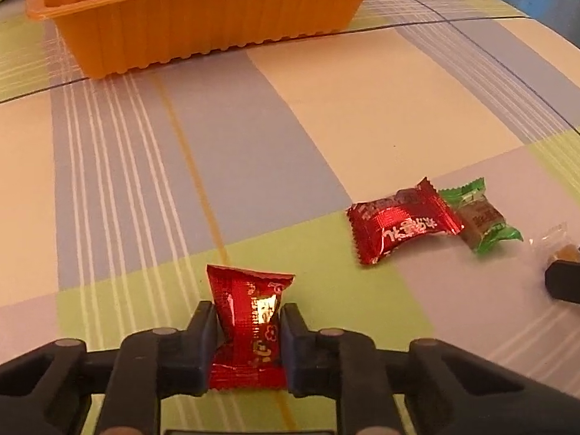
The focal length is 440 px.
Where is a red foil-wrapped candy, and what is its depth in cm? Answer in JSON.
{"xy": [249, 325], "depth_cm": 14.7}
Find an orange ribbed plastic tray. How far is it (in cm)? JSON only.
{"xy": [202, 4], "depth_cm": 25.8}
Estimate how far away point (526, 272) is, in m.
0.187
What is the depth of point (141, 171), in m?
0.229
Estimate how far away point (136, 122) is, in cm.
25.8
